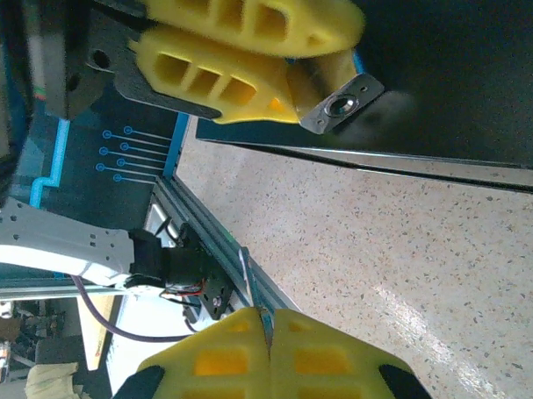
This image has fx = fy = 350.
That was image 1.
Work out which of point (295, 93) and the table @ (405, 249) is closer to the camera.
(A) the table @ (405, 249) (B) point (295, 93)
B
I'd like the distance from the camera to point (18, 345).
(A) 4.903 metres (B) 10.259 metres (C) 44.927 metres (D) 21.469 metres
A
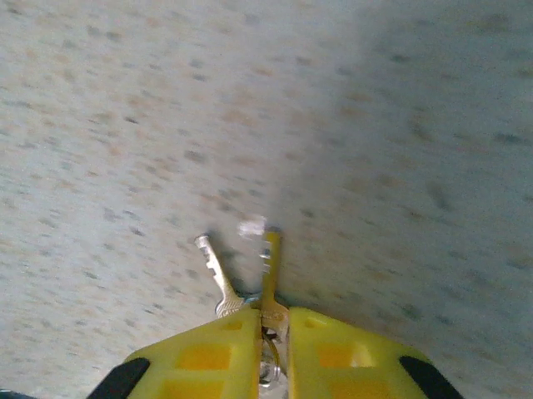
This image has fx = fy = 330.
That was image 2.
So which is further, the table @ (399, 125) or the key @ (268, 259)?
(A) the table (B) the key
B
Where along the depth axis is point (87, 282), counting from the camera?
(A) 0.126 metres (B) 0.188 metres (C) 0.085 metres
A
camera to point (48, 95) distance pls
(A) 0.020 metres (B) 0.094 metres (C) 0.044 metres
B
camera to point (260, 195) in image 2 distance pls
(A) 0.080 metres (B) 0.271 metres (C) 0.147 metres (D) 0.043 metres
A
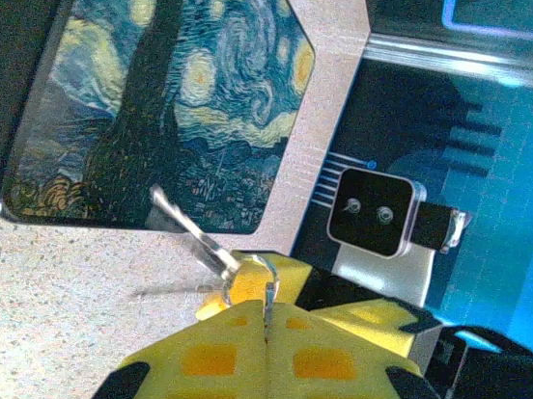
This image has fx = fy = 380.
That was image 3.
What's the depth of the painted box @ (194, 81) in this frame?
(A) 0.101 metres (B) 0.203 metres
B
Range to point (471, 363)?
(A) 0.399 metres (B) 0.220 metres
B
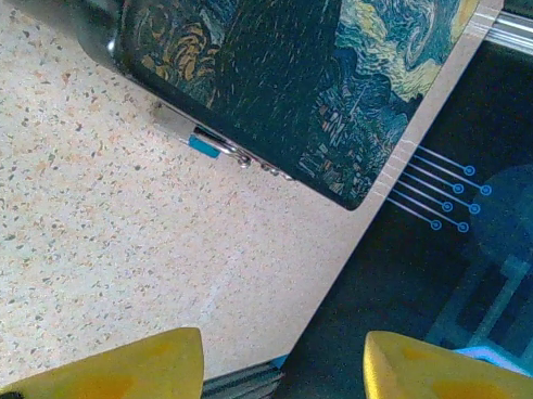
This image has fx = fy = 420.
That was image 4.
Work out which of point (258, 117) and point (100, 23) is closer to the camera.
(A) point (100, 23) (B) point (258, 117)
A
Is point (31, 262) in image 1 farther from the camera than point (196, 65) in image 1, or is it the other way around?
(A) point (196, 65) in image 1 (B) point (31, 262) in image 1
B
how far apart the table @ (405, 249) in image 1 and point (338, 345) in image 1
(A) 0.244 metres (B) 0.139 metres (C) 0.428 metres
A
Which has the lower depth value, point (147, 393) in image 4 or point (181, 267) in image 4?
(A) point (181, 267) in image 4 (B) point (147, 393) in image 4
B
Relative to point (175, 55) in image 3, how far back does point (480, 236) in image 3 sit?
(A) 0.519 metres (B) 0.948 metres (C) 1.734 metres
A
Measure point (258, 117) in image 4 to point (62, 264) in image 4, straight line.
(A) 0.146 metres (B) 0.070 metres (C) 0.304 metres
A
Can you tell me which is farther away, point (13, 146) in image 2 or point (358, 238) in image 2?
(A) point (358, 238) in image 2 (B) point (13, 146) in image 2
B
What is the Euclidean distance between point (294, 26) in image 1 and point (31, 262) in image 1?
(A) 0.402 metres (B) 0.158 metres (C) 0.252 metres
A
